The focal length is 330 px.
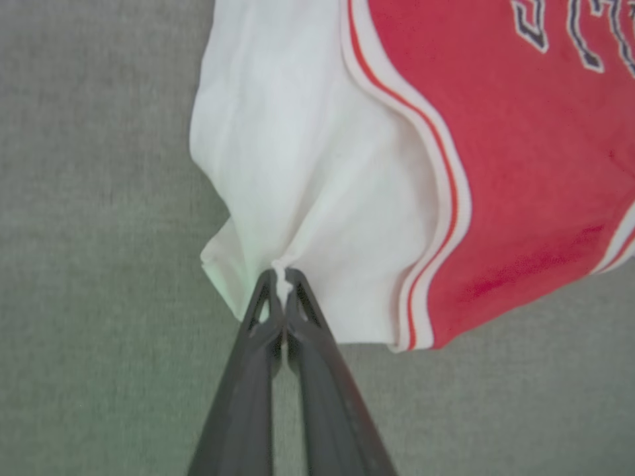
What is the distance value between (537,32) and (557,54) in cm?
1.4

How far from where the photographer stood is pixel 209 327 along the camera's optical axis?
115 millimetres

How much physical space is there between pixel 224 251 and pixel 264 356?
50mm

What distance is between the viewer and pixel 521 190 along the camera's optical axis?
14.9 centimetres

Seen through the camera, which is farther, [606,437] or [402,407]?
[606,437]

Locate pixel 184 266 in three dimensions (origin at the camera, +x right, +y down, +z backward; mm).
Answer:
(-48, 11, -113)

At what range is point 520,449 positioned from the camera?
0.152m

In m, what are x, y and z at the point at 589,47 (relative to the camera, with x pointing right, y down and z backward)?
(0.136, -0.095, -0.165)

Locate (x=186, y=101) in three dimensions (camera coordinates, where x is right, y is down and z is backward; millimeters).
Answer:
(-50, -52, -118)

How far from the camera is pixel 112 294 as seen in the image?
0.351 feet

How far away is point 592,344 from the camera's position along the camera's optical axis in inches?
6.29

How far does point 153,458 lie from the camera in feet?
0.361

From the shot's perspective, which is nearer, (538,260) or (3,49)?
(3,49)

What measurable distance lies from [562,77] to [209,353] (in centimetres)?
20.0

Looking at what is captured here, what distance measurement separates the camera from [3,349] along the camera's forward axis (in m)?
0.097

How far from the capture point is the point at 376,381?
13.2cm

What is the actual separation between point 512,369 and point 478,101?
117 mm

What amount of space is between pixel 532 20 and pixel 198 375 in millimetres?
216

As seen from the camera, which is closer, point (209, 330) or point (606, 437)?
point (209, 330)

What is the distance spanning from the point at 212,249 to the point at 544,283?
0.145 metres

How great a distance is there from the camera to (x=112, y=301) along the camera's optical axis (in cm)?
10.7
